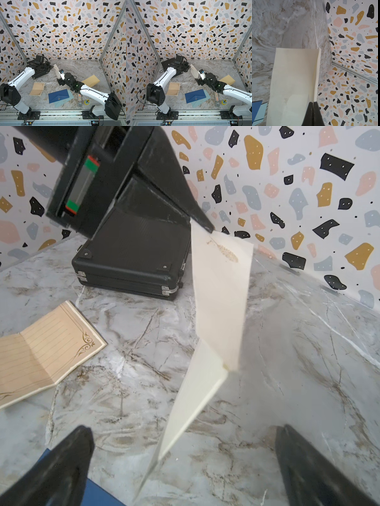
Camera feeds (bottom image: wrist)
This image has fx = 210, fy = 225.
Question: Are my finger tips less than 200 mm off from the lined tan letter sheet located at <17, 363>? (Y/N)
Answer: N

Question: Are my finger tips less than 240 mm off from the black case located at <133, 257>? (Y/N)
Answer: N

